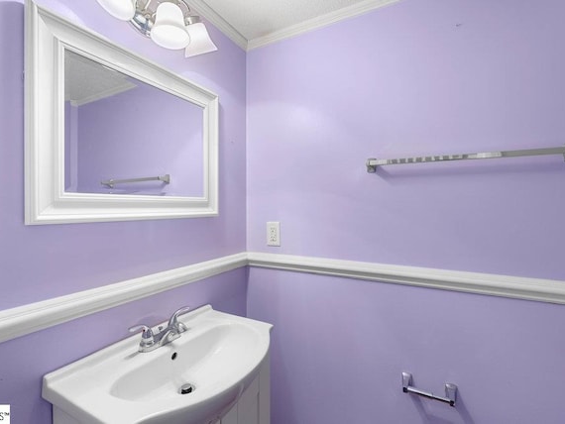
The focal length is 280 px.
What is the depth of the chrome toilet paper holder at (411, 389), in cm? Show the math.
Endpoints: (401, 382), (457, 396)
True size ≈ 20.7 cm
Size in the image = √((457 − 401)² + (396 − 382)²) = 58 px
Depth = focal length × true size / size in the image = 280 × 20.7 / 58 = 99.9 cm
